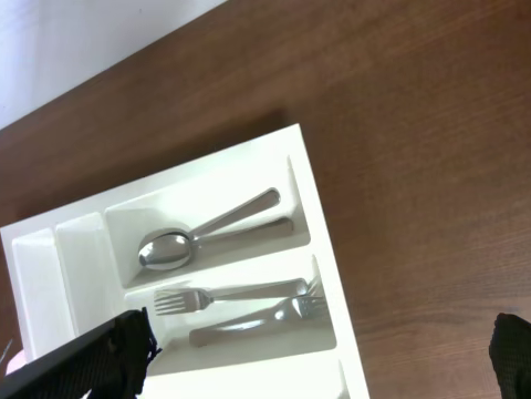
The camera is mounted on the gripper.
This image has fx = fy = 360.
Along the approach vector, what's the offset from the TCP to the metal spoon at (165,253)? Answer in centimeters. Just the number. 28.6
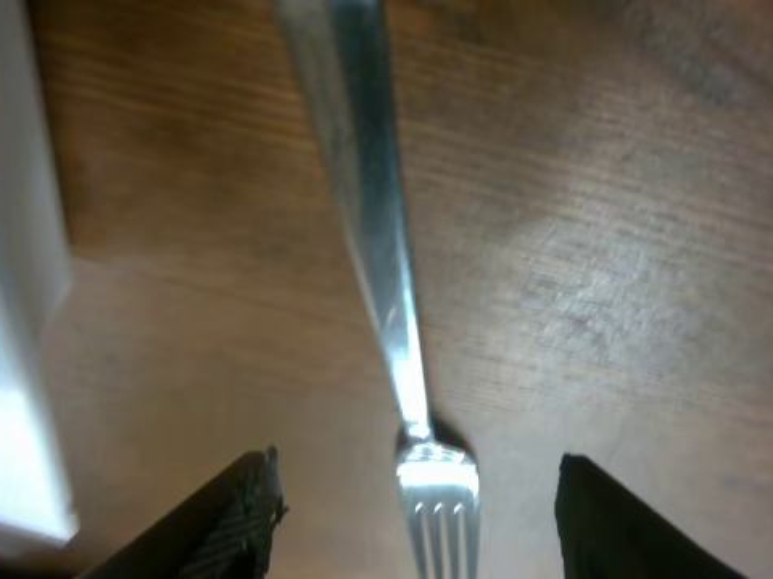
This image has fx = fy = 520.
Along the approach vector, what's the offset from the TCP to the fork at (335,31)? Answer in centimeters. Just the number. 3.0
